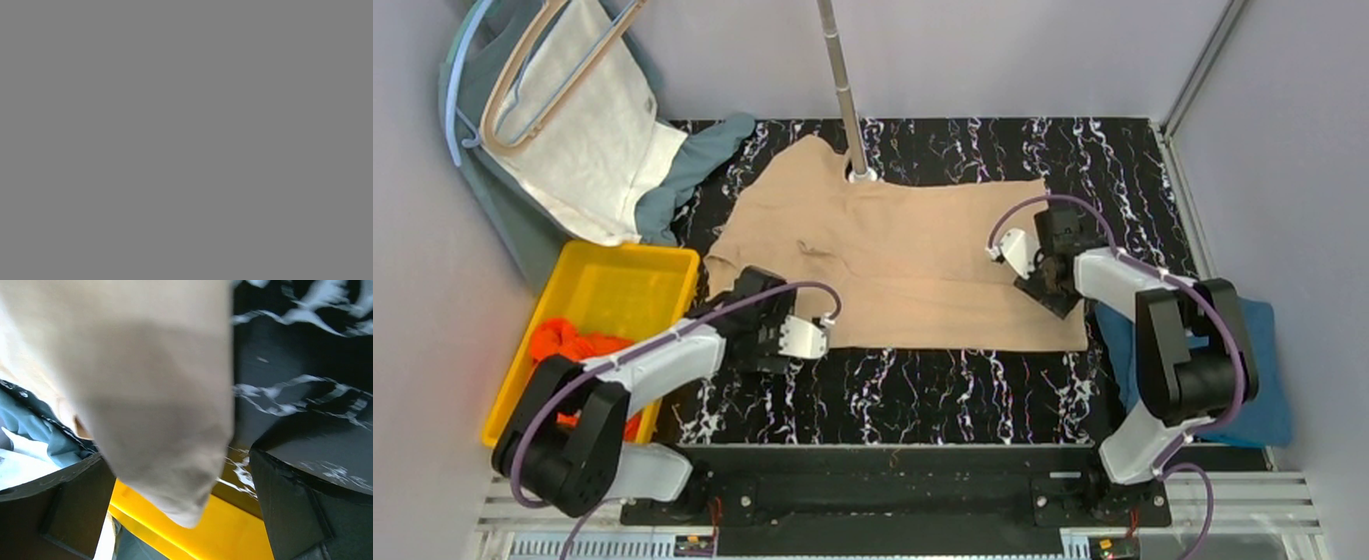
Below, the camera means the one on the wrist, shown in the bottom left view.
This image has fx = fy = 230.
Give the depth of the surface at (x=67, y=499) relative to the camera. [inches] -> Maybe 3.4 inches.
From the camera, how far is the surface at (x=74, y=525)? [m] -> It's 0.092 meters away.
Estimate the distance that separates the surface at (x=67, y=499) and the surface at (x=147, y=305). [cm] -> About 7.9 centimeters apart.
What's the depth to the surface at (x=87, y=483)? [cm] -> 10.2 centimeters or so.
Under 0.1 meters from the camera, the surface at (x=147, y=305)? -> Yep
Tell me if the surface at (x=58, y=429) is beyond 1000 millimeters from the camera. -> Nope
